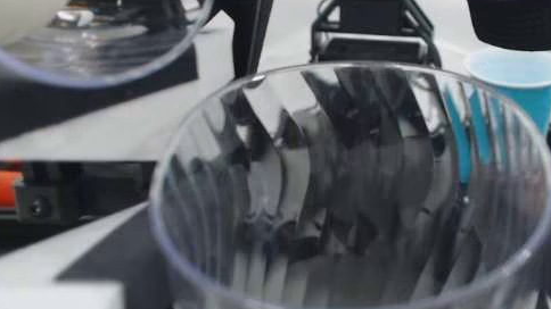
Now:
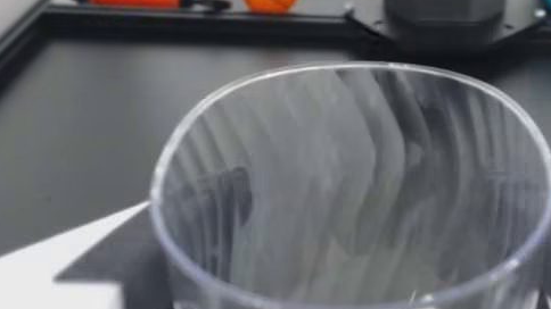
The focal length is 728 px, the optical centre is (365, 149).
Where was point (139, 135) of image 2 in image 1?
out of view
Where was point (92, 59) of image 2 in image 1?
out of view
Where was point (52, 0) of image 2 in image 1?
out of view
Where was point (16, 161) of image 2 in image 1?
out of view
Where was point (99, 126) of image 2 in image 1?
out of view
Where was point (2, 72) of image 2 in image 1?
out of view
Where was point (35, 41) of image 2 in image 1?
out of view
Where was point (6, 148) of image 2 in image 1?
out of view
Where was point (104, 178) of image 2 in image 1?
out of view
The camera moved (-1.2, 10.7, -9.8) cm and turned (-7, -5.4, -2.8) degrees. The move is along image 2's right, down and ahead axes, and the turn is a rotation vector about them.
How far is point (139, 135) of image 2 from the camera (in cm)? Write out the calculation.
In image 1: out of view, so can't triangulate
Depth ≈ 59.6 cm
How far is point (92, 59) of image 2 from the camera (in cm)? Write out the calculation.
In image 1: out of view, so can't triangulate
Depth ≈ 70.0 cm
